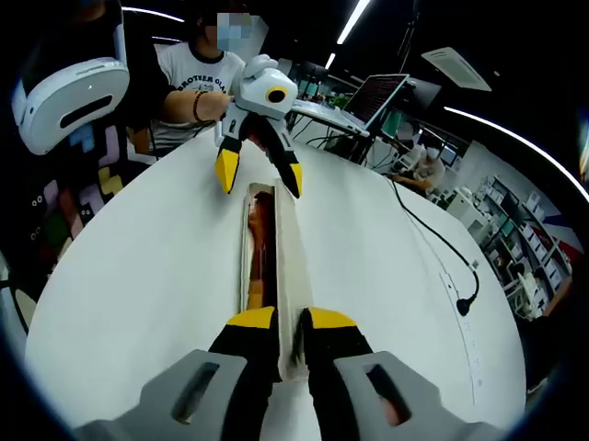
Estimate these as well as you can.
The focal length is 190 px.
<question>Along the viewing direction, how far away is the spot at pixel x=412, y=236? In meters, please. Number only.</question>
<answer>0.373</answer>
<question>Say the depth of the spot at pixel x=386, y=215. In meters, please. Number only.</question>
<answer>0.401</answer>
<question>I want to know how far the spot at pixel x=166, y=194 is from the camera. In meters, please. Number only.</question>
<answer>0.225</answer>
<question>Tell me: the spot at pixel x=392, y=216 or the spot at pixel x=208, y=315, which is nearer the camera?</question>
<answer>spot at pixel x=208, y=315</answer>
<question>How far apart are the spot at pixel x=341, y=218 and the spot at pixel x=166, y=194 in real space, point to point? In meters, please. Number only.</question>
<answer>0.277</answer>
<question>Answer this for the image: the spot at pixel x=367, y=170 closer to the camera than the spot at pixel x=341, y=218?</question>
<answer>No</answer>
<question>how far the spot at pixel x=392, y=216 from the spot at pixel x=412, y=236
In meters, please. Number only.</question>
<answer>0.068</answer>
